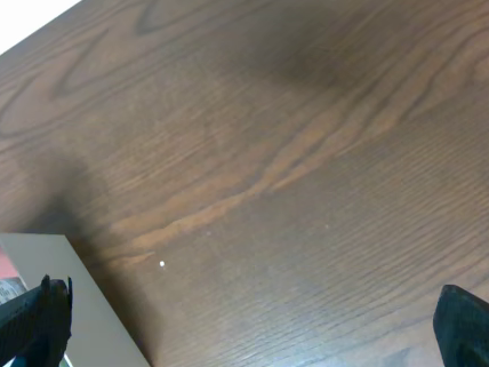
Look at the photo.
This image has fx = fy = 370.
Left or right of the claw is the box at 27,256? left
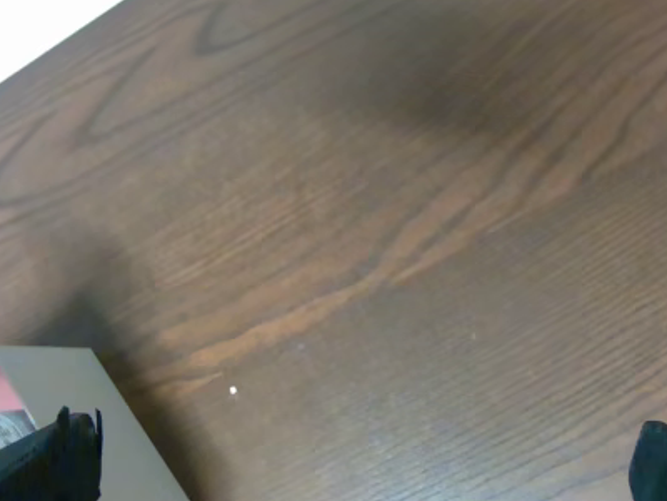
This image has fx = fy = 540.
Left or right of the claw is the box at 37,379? left
